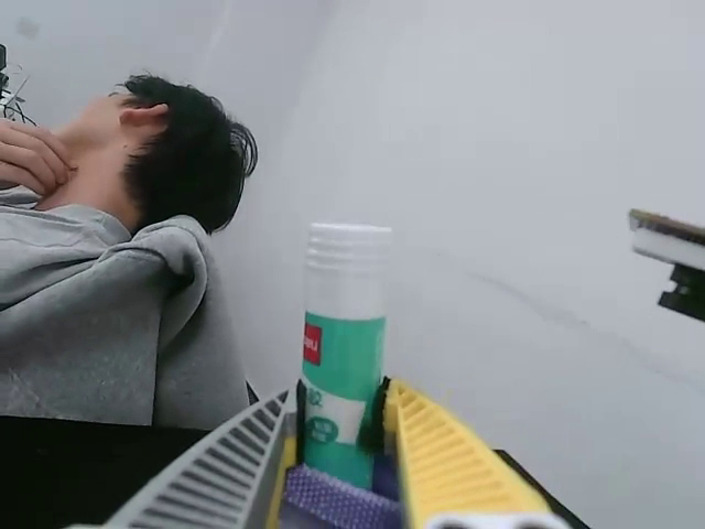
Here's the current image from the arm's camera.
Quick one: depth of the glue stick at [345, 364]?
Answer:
11.7 cm
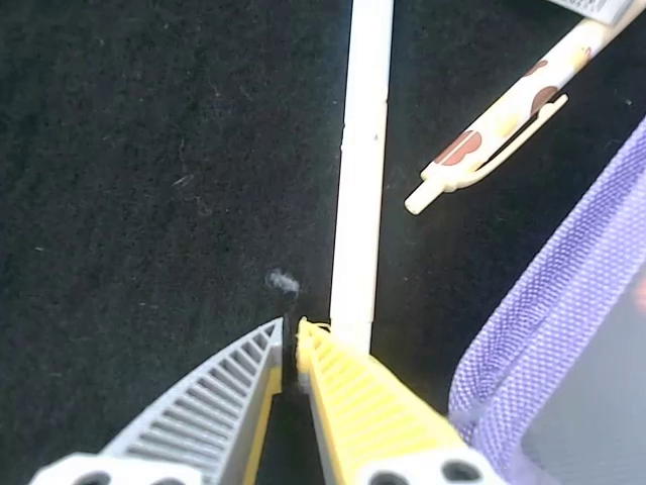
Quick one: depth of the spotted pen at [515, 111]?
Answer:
13.3 cm
